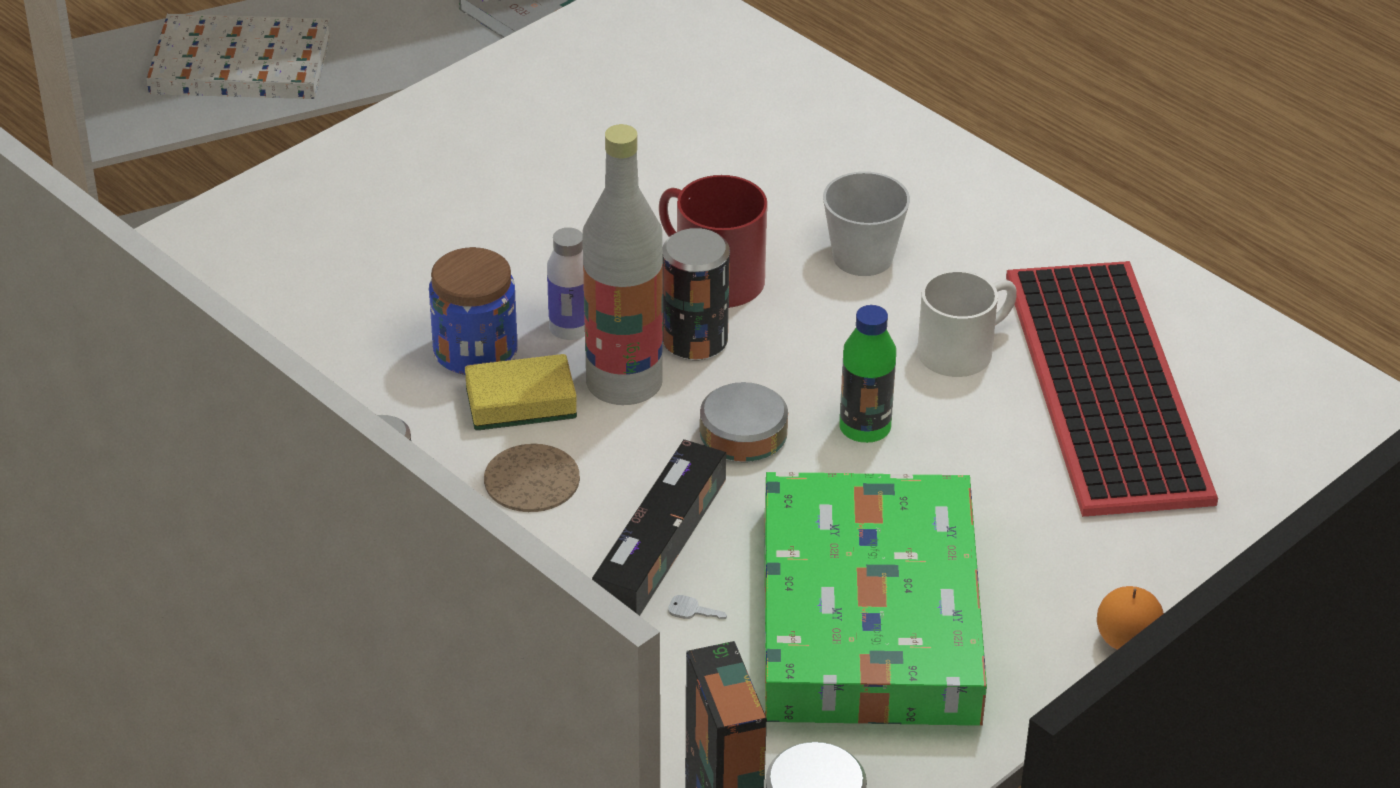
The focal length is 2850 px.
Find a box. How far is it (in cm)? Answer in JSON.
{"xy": [662, 524], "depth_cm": 261.3}
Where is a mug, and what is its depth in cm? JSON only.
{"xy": [960, 321], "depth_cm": 278.2}
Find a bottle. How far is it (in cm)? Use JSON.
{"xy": [868, 377], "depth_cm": 270.1}
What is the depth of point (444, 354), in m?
2.813
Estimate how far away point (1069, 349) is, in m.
2.836
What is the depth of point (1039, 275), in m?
2.923
